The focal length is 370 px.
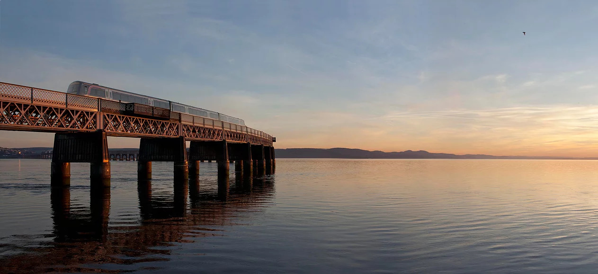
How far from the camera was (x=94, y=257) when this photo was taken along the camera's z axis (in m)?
12.4

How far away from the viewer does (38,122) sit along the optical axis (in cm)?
3334

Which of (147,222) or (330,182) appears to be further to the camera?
(330,182)

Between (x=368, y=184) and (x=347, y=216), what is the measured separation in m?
28.4

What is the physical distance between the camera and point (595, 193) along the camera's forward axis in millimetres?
39344

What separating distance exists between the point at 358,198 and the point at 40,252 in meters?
23.9

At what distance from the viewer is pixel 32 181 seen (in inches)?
2076

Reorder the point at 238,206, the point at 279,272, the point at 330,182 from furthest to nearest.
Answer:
the point at 330,182, the point at 238,206, the point at 279,272

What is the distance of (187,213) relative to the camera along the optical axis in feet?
77.5

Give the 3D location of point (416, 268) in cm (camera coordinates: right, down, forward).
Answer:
(368, 411, 1150)

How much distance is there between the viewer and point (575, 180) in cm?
6347

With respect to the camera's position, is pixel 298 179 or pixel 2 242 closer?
pixel 2 242

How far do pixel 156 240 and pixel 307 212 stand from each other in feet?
34.6

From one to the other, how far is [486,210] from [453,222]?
691cm

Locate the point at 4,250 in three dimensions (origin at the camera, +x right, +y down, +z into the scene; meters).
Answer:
(-10.70, 4.12, 13.31)

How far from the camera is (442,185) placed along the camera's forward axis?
48.5 m

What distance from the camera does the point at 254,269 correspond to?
441 inches

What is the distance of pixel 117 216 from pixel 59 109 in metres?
19.1

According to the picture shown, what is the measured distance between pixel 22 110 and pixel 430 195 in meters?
37.9

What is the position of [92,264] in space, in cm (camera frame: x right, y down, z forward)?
(-651, 401, 1157)

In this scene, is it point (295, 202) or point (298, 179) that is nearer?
point (295, 202)

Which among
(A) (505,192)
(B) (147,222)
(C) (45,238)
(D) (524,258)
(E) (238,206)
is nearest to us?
(D) (524,258)

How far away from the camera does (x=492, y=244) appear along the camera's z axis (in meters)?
15.1
